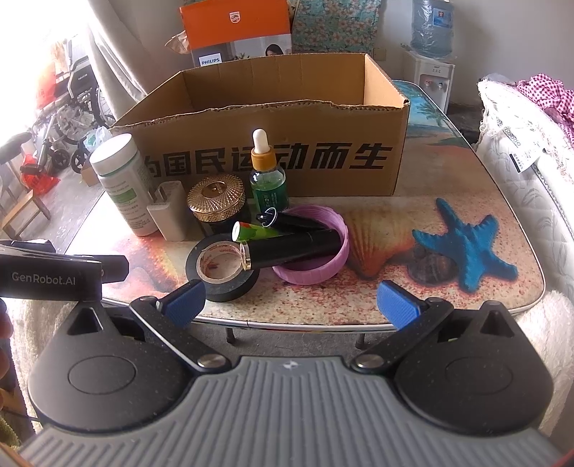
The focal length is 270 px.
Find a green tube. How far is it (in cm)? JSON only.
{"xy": [244, 231], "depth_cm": 20.9}
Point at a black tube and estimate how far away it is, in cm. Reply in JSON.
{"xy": [305, 245], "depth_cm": 21.6}
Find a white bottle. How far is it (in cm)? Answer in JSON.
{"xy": [116, 161], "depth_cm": 21.7}
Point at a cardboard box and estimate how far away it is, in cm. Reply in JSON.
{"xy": [333, 117], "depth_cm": 22.4}
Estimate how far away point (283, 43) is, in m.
0.962
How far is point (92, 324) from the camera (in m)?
0.067
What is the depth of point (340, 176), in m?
0.276
